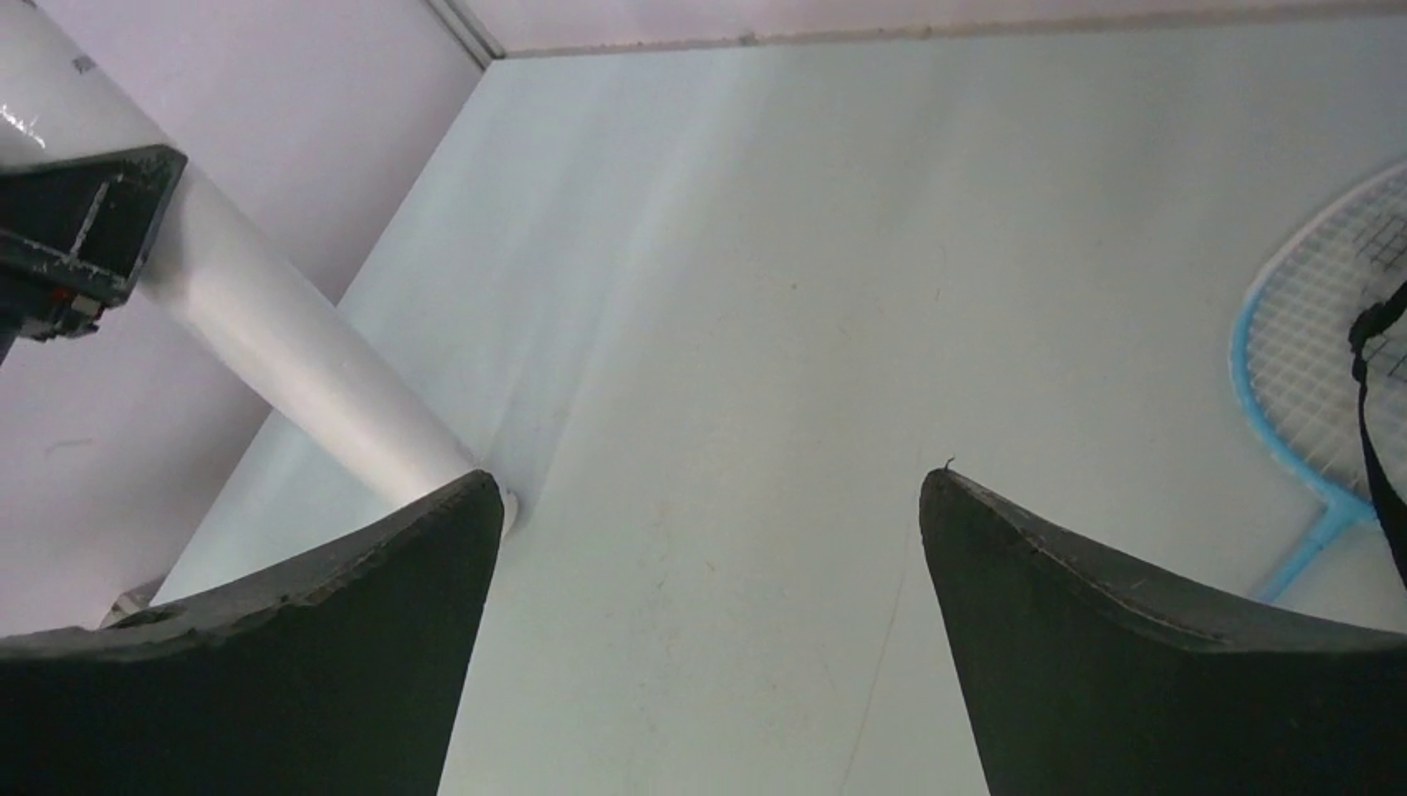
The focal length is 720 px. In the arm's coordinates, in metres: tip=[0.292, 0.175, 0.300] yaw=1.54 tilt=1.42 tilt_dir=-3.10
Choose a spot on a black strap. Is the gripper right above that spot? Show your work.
Black strap: at (1374, 327)
Where the gripper would land: (940, 677)
Gap right in the picture: about 0.238 m
Gap up in the picture: about 0.145 m
Picture right, in the arm's axes = (cos(yaw), sin(yaw)) = (cos(1.54), sin(1.54)) = (0.031, 1.000)
Picture up, in the arm's axes = (-sin(yaw), cos(yaw)) = (-1.000, 0.031)
Move = gap right * picture right + gap up * picture up = 0.238 * (0.031, 1.000) + 0.145 * (-1.000, 0.031) = (-0.138, 0.242) m
Goal = tip + move = (0.292, 0.175) + (-0.138, 0.242) = (0.154, 0.417) m
Distance to move = sqrt((-0.138)^2 + 0.242^2) = 0.279 m
Lined up (within 0.02 m)? 0.279 >= 0.02, so no
